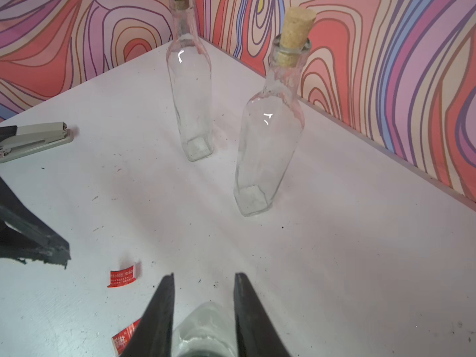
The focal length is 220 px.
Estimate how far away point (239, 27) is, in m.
0.608
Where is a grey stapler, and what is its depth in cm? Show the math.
Pixel: (12, 141)
Edges: (22, 126), (27, 154)
Size in the image = sqrt((27 - 22)**2 + (154 - 126)**2) = 28 px
Actual size ~ 5.6 cm
Depth = focal length * actual size / size in the image = 220 * 5.6 / 28 = 44.0 cm
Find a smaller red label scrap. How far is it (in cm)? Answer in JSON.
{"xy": [123, 277], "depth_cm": 32.6}
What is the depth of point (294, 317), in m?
0.295
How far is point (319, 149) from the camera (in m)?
0.447
